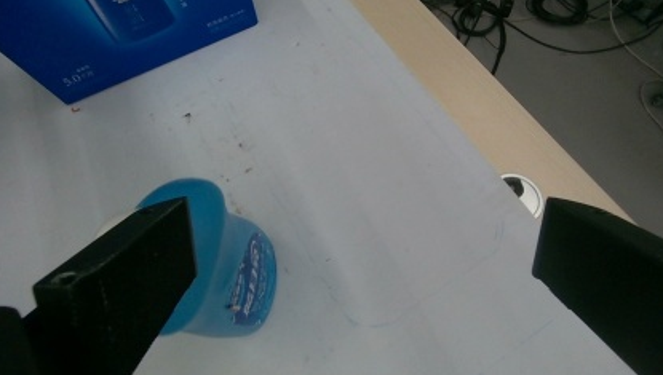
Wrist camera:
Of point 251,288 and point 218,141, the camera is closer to point 251,288.
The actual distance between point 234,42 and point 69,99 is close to 200 millimetres.
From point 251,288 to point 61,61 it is 319 millimetres.
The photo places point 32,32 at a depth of 323 millimetres.
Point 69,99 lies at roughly 396 millimetres from the camera.
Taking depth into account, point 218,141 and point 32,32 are 190 millimetres apart.
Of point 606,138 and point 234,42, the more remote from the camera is point 606,138.
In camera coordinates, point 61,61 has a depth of 356 millimetres.
